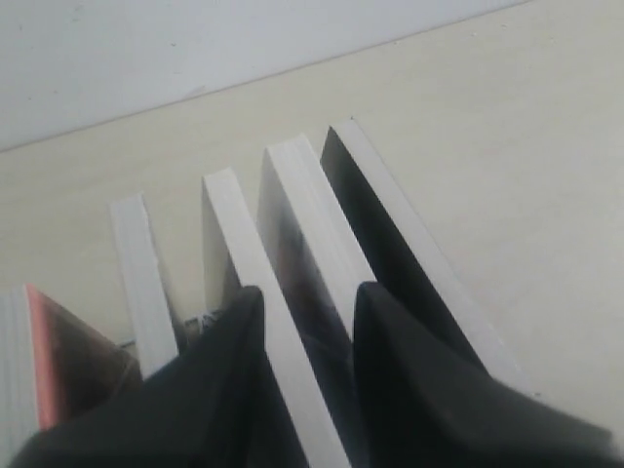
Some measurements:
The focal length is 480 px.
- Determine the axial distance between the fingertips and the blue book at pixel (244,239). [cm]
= 5.6
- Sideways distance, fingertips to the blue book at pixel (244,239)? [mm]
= left: 25
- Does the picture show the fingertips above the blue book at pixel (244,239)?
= no
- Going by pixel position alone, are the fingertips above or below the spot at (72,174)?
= below
